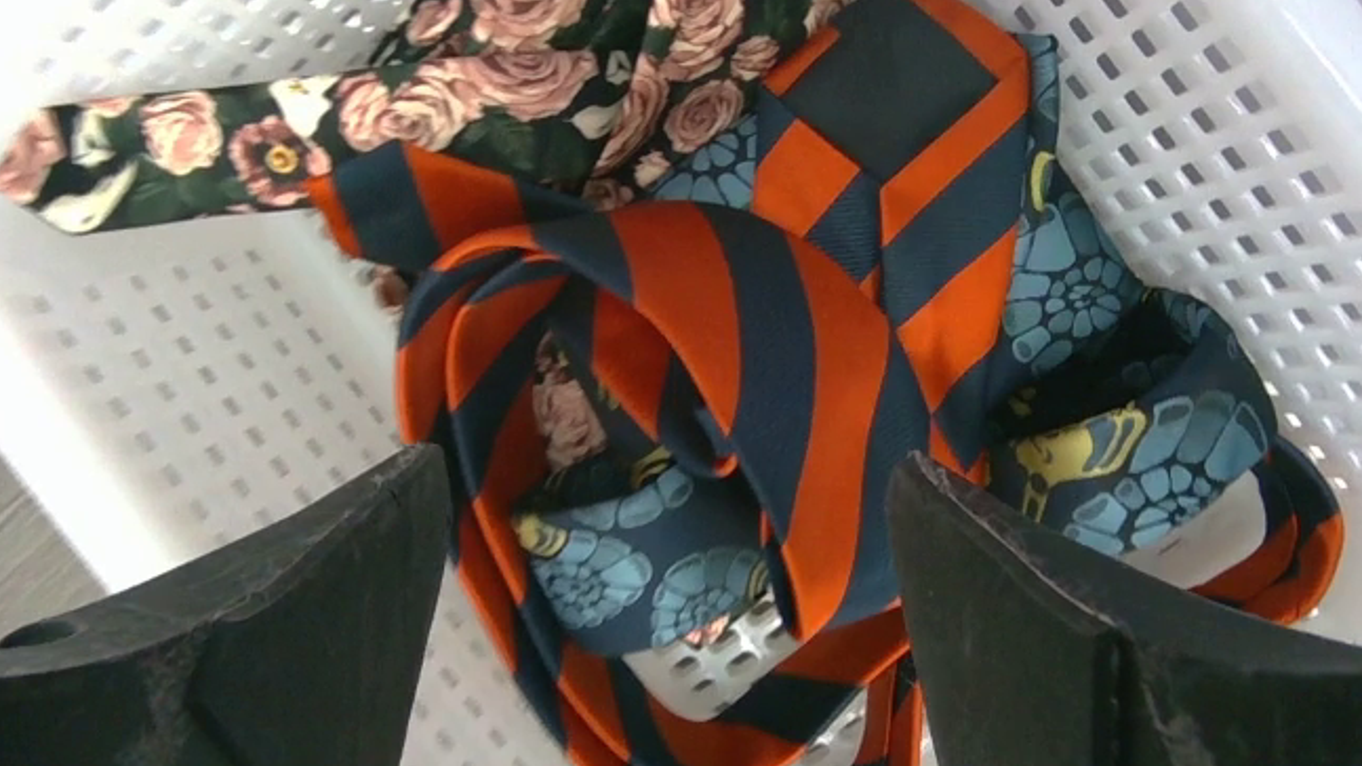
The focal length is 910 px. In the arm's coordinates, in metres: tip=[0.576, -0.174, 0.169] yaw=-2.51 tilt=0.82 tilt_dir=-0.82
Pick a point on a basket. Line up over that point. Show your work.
Basket: pixel (165, 358)
Where the gripper would land: (704, 416)
Offset right in the image ≈ -0.139 m
Offset up in the image ≈ 0.012 m
Image right, in the arm's axes = (cos(yaw), sin(yaw)) = (cos(-2.51), sin(-2.51)) = (-0.807, -0.590)
Image up, in the arm's axes = (-sin(yaw), cos(yaw)) = (0.590, -0.807)
Move = offset right * image right + offset up * image up = -0.139 * (-0.807, -0.590) + 0.012 * (0.590, -0.807) = (0.119, 0.072) m
Goal = tip + move = (0.576, -0.174) + (0.119, 0.072) = (0.695, -0.102) m
Length of the move = sqrt(0.119^2 + 0.072^2) = 0.139 m
Lined up to begin with (within 0.02 m)? 0.139 >= 0.02, so no
